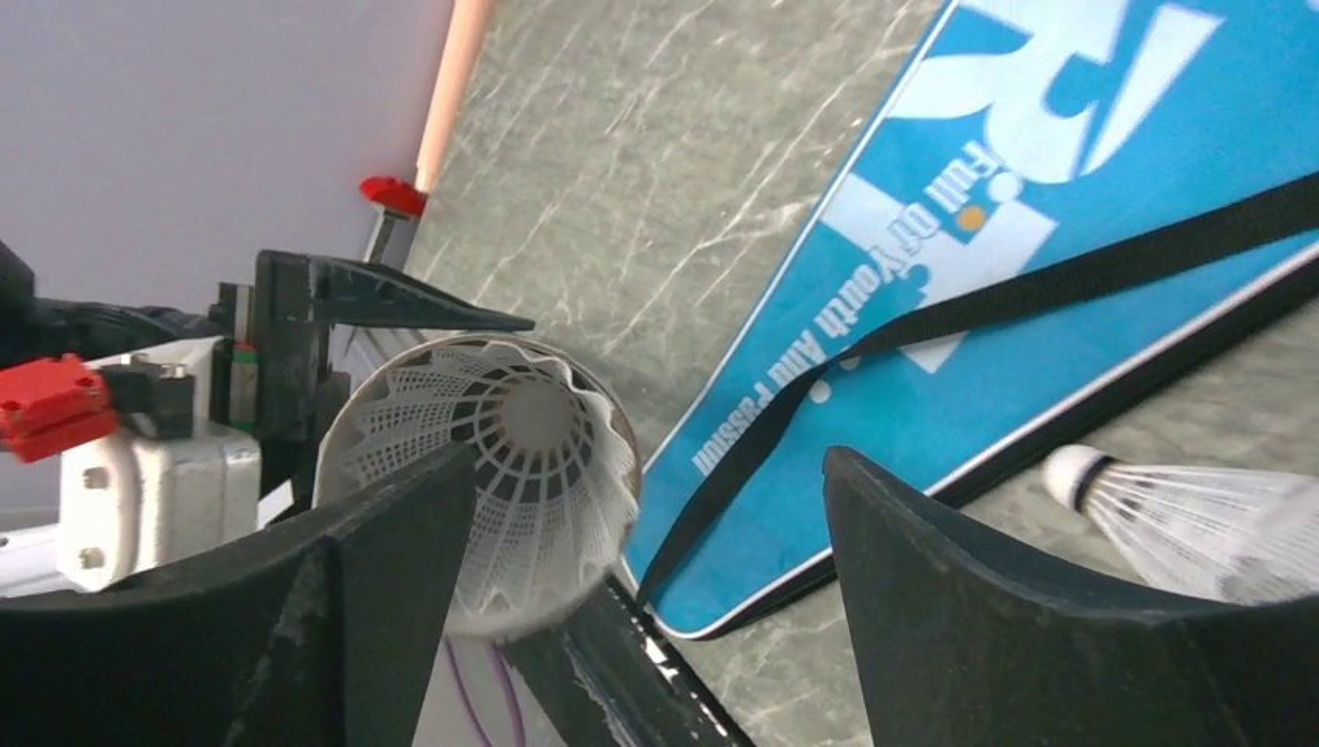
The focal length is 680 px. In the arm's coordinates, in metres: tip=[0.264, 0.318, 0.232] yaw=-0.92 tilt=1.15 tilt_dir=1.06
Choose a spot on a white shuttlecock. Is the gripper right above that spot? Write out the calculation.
White shuttlecock: pixel (1210, 528)
Going straight down, the gripper lands at: (969, 452)
Gap right in the picture ≈ 0.086 m
Gap up in the picture ≈ -0.024 m
Picture right, in the arm's axes = (cos(yaw), sin(yaw)) = (cos(-0.92), sin(-0.92)) = (0.606, -0.796)
Picture up, in the arm's axes = (-sin(yaw), cos(yaw)) = (0.796, 0.606)
Move = gap right × picture right + gap up × picture up = 0.086 × (0.606, -0.796) + (-0.024) × (0.796, 0.606) = (0.033, -0.083) m
Target = tip + move = (0.264, 0.318) + (0.033, -0.083) = (0.297, 0.235) m
Distance to move = √(0.033² + (-0.083)²) = 0.089 m
Lined up (within 0.02 m)? 0.089 ≥ 0.02, so no
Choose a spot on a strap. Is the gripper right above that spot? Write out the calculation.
Strap: pixel (1271, 217)
Going straight down, the gripper lands at: (969, 452)
Gap right in the picture ≈ 0.109 m
Gap up in the picture ≈ 0.084 m
Picture right, in the arm's axes = (cos(yaw), sin(yaw)) = (cos(-0.92), sin(-0.92)) = (0.606, -0.796)
Picture up, in the arm's axes = (-sin(yaw), cos(yaw)) = (0.796, 0.606)
Move = gap right × picture right + gap up × picture up = 0.109 × (0.606, -0.796) + 0.084 × (0.796, 0.606) = (0.133, -0.036) m
Target = tip + move = (0.264, 0.318) + (0.133, -0.036) = (0.397, 0.282) m
Distance to move = √(0.133² + (-0.036)²) = 0.138 m
Lined up (within 0.02 m)? 0.138 ≥ 0.02, so no
